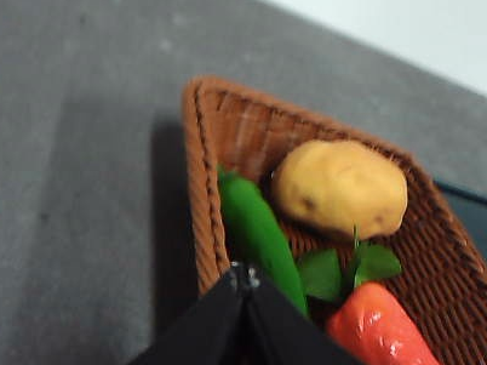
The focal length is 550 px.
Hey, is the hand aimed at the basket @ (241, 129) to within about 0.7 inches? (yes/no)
no
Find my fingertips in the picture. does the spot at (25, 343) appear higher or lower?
In the picture, the spot at (25, 343) appears lower than the fingertips.
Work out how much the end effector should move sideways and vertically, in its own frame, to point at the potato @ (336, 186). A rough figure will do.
The gripper should go 6 centimeters right and 5 centimeters down.
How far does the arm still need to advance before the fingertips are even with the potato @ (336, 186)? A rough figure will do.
The potato @ (336, 186) is 20 centimeters ahead.
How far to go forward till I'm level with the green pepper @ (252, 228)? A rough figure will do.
Estimated 15 centimeters.
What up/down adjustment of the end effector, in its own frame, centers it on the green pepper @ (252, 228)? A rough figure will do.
Go 6 centimeters down.
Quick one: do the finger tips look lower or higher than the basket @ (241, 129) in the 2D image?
The finger tips are lower in the 2D image.
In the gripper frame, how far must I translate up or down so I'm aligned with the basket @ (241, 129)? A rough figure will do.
It's 3 centimeters down in the gripper's frame.
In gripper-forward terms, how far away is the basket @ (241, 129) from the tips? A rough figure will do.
Around 25 centimeters forward.
